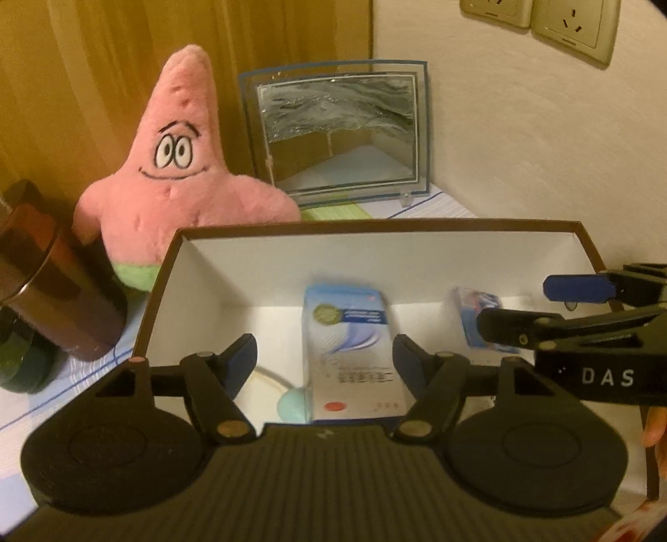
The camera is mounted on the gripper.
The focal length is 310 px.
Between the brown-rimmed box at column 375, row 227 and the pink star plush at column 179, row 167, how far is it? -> 17.2 cm.
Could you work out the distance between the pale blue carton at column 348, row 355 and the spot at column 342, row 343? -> 1.0 cm.
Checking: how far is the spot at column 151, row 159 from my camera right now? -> 23.2 cm.
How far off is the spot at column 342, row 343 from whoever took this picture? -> 21.8 cm.
